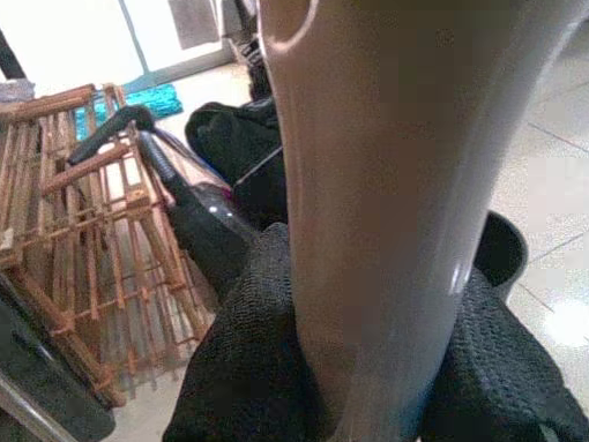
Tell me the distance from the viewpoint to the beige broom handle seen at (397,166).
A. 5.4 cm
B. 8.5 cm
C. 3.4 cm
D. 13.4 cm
A.
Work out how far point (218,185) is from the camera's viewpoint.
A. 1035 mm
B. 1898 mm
A.
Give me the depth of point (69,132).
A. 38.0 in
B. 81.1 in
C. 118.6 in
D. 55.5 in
A.
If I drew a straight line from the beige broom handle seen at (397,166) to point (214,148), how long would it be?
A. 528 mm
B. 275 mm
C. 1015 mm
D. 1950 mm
C.
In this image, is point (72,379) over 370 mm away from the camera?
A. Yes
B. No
A.
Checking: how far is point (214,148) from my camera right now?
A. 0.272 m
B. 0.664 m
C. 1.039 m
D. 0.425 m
C.
